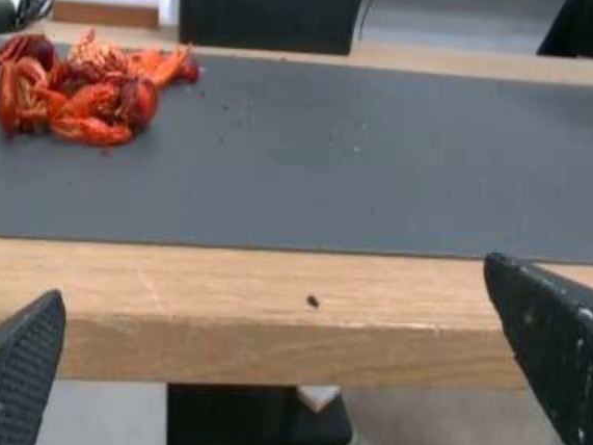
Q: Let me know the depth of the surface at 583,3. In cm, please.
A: About 191.6 cm from the camera.
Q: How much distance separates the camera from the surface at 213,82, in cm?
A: It's about 46.3 cm away.
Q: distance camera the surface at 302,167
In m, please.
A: Around 0.305 m.
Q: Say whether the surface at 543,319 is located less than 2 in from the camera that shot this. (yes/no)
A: No.
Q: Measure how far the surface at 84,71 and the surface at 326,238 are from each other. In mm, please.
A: 208 mm or so.
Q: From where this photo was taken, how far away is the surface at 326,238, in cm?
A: Its depth is about 23.5 cm.
